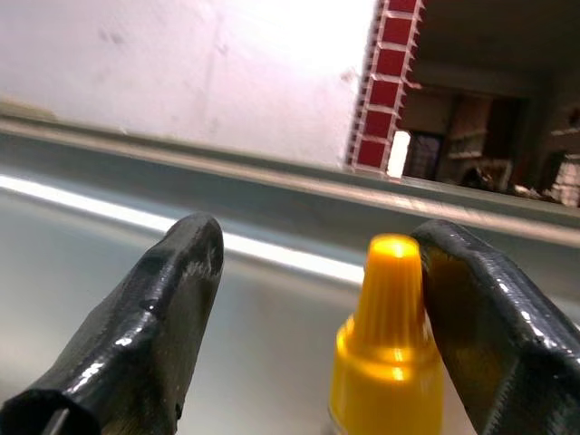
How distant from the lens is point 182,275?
6.9 centimetres

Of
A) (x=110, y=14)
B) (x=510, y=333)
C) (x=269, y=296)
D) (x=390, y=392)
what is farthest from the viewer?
(x=110, y=14)

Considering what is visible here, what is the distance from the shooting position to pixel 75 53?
0.82 metres

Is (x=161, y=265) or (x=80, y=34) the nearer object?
(x=161, y=265)

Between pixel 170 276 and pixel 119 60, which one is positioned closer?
pixel 170 276

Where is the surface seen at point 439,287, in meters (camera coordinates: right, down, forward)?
(0.035, 0.018, 0.084)

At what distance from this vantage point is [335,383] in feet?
0.30

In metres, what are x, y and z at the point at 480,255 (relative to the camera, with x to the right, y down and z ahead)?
(0.038, 0.009, 0.073)

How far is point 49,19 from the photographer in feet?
2.72

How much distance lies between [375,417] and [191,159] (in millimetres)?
162

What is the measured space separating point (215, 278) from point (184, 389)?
28mm

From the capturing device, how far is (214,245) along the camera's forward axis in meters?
0.09

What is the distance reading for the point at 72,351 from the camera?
0.06m

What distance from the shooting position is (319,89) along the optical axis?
0.72m

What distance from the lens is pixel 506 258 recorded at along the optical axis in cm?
7.2

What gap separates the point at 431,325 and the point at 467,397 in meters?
0.02

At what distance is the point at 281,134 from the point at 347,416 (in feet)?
2.25
